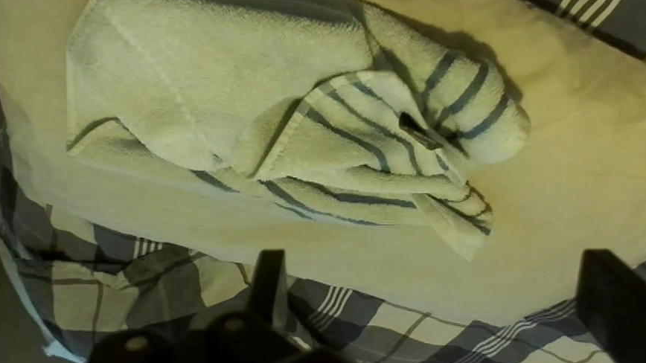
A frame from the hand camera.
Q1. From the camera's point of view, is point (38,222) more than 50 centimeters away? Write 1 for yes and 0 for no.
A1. 1

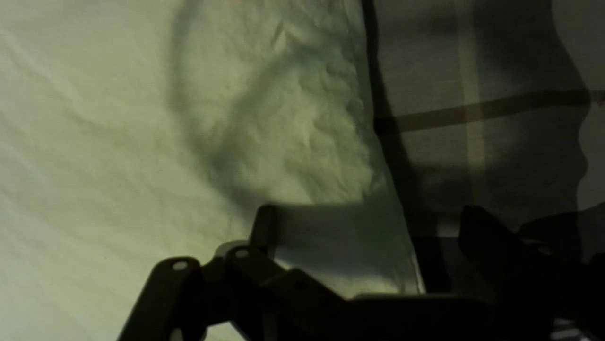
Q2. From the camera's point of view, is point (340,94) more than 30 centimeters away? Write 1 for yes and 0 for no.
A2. 0

